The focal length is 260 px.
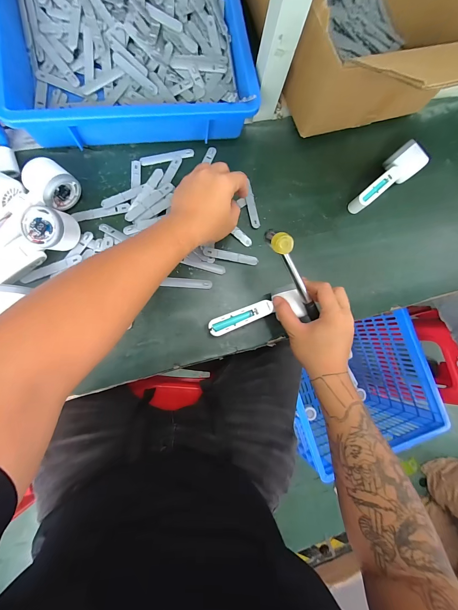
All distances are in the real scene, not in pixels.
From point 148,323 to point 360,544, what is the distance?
0.397 metres

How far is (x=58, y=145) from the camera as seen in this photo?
0.418 meters

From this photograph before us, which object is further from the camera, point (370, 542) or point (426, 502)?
point (426, 502)

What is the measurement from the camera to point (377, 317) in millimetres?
967

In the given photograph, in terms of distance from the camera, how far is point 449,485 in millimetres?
1106

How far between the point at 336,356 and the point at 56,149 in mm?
552

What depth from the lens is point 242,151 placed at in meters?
0.472

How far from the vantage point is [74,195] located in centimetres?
41.0

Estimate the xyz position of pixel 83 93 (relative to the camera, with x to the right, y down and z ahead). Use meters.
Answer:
(-0.247, -0.358, 0.433)

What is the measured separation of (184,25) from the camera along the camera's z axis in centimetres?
43.4

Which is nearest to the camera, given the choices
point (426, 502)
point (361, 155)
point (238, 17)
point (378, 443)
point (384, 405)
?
point (378, 443)

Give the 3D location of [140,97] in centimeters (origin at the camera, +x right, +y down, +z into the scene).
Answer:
(-15.1, -35.5, 43.7)

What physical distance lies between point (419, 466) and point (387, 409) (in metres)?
0.506

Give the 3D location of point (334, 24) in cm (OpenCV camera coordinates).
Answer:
(20.4, -54.2, 49.3)

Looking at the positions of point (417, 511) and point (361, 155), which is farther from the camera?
point (361, 155)

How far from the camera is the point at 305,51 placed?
39.8cm

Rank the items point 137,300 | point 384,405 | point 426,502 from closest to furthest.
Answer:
point 137,300 → point 384,405 → point 426,502

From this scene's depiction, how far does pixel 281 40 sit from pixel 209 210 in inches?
10.14

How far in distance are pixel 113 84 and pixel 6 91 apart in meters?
0.161

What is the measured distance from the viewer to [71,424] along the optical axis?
1.484 feet

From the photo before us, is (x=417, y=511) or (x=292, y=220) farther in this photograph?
(x=292, y=220)

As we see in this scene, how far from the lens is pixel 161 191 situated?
0.431 meters

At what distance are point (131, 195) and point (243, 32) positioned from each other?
12.54 inches
